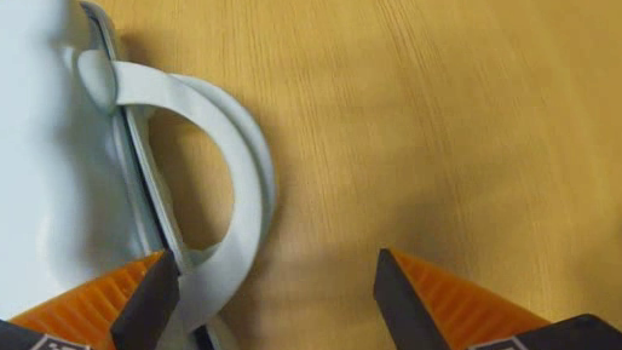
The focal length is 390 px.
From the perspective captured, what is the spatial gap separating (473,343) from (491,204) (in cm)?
19.1

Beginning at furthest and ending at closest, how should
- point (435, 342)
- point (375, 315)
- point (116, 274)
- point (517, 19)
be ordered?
1. point (517, 19)
2. point (375, 315)
3. point (116, 274)
4. point (435, 342)

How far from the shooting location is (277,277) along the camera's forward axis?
24.1cm

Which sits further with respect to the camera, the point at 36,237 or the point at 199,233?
the point at 199,233

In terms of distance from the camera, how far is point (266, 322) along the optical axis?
234 mm

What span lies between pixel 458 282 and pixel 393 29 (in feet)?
0.773

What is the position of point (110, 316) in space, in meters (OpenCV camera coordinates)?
(-0.057, 0.051, 0.098)

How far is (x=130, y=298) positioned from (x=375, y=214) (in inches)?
6.86

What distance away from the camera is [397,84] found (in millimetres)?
273

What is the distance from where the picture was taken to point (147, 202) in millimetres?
190

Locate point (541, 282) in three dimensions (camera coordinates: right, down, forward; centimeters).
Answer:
(17.2, 10.0, 24.5)

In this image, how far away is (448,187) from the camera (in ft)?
0.850

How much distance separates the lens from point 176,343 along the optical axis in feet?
0.545

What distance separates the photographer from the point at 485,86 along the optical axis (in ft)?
0.905

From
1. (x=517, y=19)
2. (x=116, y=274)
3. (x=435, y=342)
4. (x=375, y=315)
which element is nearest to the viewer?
(x=435, y=342)

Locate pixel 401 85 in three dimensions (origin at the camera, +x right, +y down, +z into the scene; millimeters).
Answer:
(67, -73, 273)

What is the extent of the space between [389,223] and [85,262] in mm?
182

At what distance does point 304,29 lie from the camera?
28.0 cm

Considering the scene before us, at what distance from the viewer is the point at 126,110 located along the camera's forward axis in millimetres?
194

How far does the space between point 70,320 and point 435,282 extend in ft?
0.377

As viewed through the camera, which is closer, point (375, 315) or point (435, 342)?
point (435, 342)

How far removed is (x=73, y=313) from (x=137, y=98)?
14.0 cm

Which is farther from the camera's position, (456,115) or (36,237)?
(456,115)
